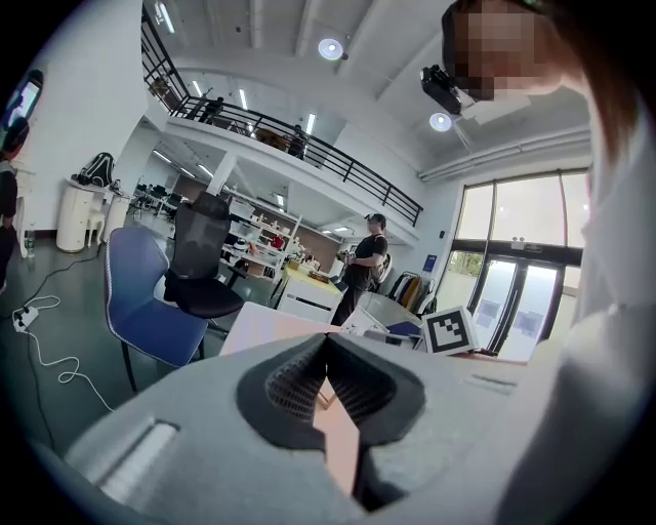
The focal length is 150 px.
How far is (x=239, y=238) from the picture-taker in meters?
3.256

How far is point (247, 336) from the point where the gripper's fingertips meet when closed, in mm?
412

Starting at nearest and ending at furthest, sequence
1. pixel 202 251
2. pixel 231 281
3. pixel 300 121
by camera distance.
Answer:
pixel 202 251
pixel 231 281
pixel 300 121

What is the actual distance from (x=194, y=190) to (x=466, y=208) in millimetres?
9305

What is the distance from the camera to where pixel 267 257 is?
341.7 centimetres

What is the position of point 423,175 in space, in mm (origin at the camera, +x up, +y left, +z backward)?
(2646, -3092, -4135)

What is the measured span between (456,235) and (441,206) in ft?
3.197

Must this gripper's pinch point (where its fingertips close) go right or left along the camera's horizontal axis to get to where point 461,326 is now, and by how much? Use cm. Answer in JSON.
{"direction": "right", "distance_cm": 17.8}

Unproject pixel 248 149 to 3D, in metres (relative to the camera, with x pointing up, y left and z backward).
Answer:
(2.420, 1.731, -2.790)

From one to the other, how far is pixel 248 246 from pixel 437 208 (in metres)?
5.138

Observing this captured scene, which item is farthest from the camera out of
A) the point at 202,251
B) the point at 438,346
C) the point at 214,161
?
the point at 214,161

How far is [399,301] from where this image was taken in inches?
134.58

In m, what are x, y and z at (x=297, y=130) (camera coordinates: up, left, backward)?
(3.203, 0.730, -3.197)

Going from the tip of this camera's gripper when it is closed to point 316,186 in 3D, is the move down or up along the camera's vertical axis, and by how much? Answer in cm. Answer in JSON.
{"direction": "up", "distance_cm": 170.2}

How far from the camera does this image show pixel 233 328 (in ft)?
1.306

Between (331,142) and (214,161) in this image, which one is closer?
(214,161)

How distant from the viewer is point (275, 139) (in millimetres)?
3321

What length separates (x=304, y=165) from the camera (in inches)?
121.93

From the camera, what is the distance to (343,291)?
5.884 ft

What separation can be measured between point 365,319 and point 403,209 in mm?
4785

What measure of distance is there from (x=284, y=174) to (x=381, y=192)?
2.598 meters

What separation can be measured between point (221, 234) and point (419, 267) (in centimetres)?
424.9

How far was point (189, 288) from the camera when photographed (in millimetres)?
892

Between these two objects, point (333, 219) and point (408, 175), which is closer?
point (408, 175)

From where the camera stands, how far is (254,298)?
242.1 cm

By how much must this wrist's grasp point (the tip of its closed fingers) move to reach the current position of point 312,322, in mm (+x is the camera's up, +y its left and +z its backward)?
(-240, 76, -567)

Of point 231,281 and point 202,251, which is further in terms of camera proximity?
point 231,281
